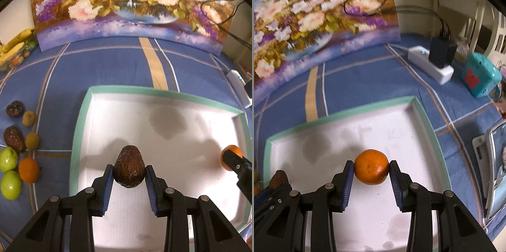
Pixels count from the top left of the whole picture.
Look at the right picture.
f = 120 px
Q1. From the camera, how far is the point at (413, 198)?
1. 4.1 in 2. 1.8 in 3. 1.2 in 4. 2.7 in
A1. 4

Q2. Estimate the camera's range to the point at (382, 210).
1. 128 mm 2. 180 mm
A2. 1

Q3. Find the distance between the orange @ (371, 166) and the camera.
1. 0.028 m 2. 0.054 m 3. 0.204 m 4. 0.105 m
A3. 4

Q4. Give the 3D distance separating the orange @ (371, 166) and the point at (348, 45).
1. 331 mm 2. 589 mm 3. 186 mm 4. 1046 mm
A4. 1

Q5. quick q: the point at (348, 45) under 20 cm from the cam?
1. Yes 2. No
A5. 2

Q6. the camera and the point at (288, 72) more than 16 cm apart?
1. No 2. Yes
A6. 2

